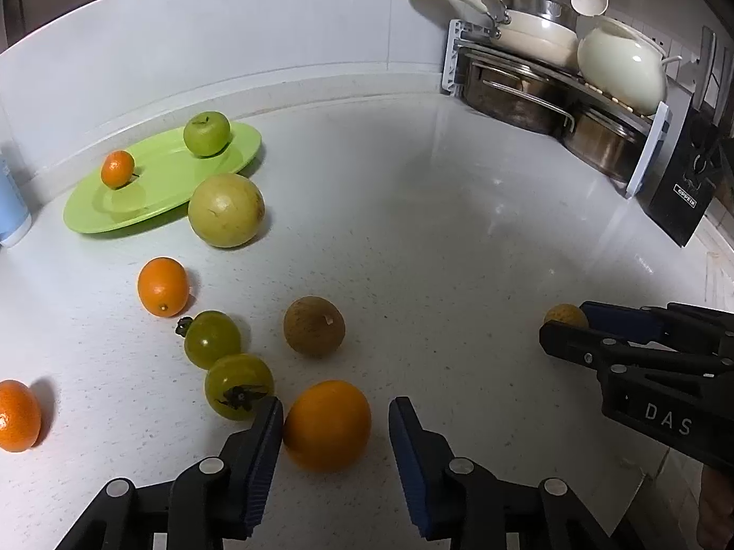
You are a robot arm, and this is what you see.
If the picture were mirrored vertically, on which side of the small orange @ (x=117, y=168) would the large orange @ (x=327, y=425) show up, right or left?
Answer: right
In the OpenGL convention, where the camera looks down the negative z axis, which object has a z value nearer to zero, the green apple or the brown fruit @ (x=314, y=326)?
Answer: the brown fruit
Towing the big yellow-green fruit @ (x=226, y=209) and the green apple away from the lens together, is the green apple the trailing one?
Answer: no
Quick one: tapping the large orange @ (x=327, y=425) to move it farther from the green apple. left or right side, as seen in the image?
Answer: left
